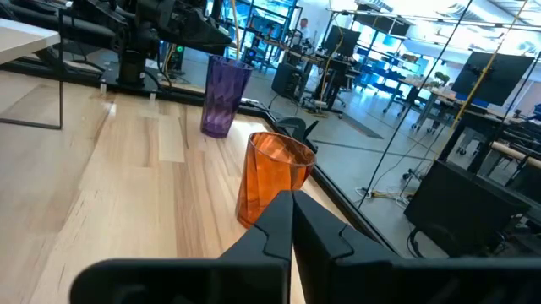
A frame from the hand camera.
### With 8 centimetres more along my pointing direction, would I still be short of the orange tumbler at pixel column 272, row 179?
yes

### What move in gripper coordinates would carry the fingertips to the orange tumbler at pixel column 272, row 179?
left 0.7 centimetres, then down 8.4 centimetres, then forward 19.3 centimetres

